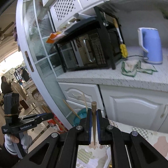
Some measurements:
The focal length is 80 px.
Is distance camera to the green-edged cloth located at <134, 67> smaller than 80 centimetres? Yes.
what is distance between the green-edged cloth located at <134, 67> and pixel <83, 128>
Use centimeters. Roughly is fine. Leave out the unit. 39
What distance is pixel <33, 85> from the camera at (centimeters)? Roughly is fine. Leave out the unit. 150
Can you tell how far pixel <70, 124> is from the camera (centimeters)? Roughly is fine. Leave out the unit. 94
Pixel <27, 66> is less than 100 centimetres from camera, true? Yes.
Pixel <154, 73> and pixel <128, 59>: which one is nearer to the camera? pixel <154, 73>
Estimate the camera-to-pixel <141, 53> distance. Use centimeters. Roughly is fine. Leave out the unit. 54
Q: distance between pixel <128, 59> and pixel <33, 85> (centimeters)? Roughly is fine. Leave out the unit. 175
